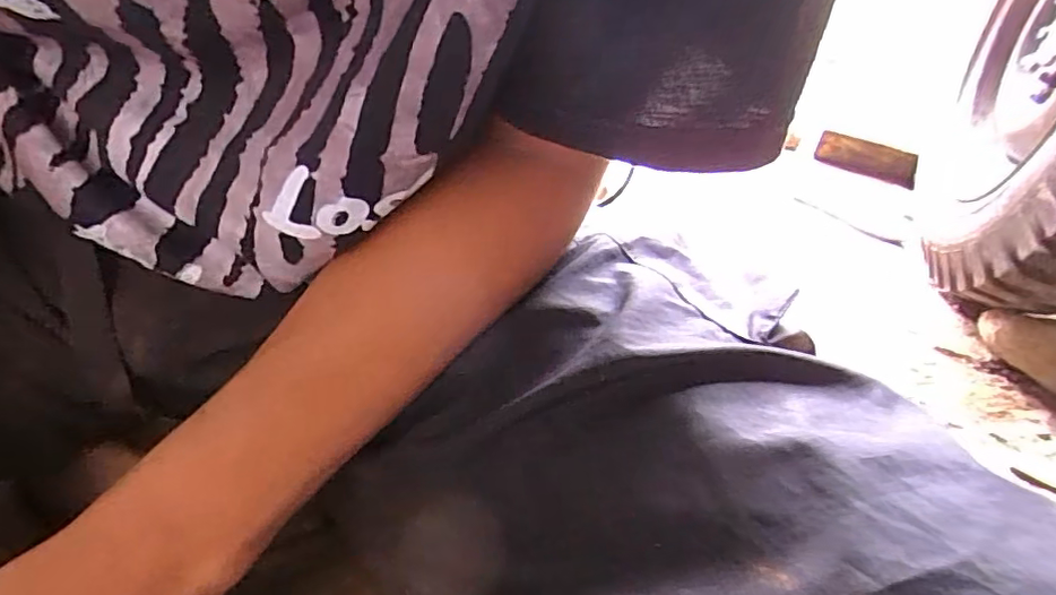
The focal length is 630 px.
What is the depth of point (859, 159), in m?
1.166
